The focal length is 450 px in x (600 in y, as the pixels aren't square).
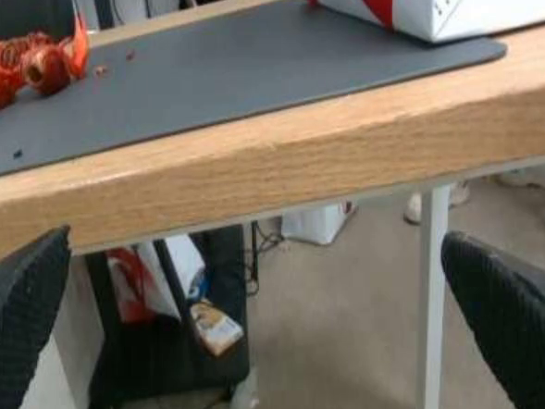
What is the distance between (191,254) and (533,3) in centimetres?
120.1

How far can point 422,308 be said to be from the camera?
948mm

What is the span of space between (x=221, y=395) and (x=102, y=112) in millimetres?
1039

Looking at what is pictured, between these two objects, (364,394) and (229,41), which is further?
(364,394)

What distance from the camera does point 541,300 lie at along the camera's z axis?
94 mm

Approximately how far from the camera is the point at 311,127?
18.6 centimetres

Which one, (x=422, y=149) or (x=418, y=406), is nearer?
(x=422, y=149)

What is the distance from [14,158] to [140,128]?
6.6 centimetres

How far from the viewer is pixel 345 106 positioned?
19.7 centimetres

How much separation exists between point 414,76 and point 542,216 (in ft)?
5.483

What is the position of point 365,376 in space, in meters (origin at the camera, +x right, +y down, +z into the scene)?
(0.240, 0.338, 1.204)

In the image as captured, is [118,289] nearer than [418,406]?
No

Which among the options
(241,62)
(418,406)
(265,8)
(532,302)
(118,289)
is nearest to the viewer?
(532,302)

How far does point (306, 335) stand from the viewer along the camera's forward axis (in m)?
1.355

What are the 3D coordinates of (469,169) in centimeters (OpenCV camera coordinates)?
(7.7, -1.0, 18.8)

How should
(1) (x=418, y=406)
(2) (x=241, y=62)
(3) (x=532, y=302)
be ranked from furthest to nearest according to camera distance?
1. (1) (x=418, y=406)
2. (2) (x=241, y=62)
3. (3) (x=532, y=302)

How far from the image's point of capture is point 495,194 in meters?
1.794

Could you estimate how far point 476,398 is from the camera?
1.112 meters

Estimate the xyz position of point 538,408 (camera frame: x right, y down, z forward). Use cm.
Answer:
(5.2, 3.0, 9.3)

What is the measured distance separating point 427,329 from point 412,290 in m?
0.515

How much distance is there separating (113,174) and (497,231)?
64.85 inches

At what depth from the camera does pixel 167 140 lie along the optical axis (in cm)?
20.4

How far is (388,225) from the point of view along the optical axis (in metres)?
1.760
